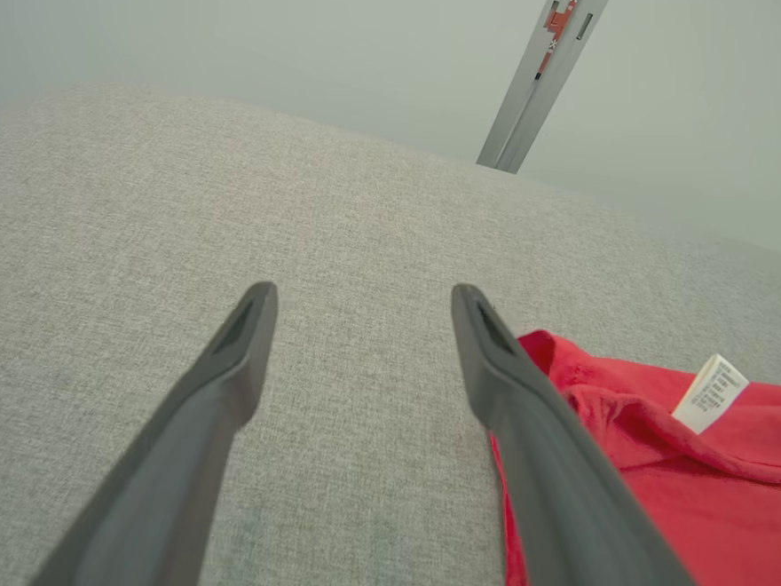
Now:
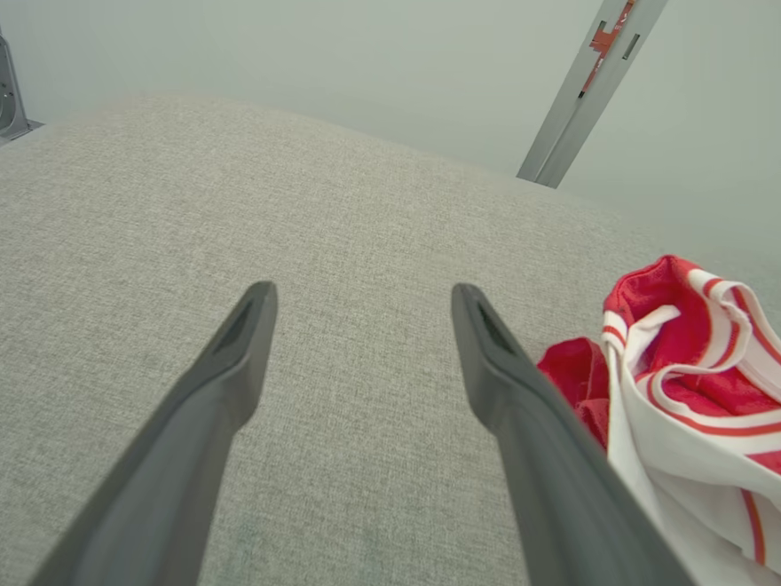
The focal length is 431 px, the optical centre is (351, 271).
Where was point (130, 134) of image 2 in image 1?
[54, 130]
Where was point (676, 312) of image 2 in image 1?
moved
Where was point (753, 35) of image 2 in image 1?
[703, 12]
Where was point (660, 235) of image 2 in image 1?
[615, 217]
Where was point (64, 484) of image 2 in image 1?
out of view
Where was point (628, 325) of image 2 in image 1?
moved
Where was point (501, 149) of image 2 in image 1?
[460, 134]
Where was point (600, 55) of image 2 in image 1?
[554, 36]
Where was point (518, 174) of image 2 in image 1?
[478, 160]
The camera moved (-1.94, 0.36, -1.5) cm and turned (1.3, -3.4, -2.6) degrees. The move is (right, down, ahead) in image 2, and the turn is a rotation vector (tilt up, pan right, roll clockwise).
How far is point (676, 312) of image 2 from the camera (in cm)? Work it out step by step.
Match in image 1: it moved, so can't triangulate
Depth ≈ 18.5 cm
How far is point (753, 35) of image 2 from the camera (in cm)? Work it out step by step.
Match in image 1: (703, 12)
Lens distortion: too large to triangulate
Depth ≈ 55.8 cm
